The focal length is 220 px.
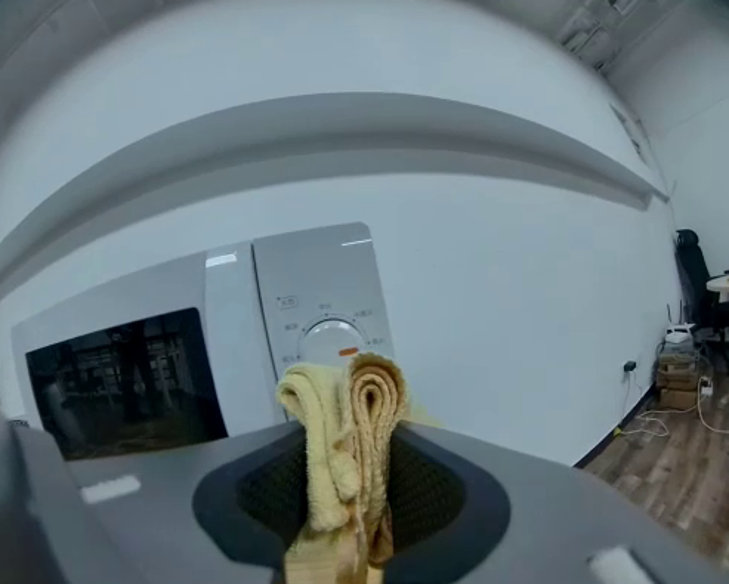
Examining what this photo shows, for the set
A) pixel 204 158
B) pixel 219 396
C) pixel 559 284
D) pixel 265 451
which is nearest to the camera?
pixel 265 451

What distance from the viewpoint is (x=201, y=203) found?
54.9 centimetres

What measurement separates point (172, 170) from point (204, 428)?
0.827 m

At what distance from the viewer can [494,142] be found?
2.382 feet

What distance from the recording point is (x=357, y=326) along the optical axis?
13.7 centimetres

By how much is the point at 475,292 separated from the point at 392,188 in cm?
39.0

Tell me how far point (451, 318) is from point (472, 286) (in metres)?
0.121

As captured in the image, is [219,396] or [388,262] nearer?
[219,396]

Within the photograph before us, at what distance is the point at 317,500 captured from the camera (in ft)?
0.236

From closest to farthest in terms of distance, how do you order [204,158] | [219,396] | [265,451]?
[265,451]
[219,396]
[204,158]

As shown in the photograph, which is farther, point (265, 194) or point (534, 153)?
point (534, 153)

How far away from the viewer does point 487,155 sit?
2.390ft

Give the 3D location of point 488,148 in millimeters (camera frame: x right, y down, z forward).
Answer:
(476, -559, 733)

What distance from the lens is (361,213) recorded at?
2.005 feet

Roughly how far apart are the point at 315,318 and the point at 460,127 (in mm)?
861

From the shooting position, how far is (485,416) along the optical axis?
0.573 m

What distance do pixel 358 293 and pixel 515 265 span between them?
0.733 m

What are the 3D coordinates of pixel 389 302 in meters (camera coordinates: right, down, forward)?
(0.066, 0.027, 0.581)

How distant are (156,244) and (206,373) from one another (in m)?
0.672

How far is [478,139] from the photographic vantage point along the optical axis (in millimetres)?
711

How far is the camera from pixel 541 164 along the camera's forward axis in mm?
787

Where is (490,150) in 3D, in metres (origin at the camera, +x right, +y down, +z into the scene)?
(0.483, -0.555, 0.736)

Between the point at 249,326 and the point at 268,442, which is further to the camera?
the point at 249,326
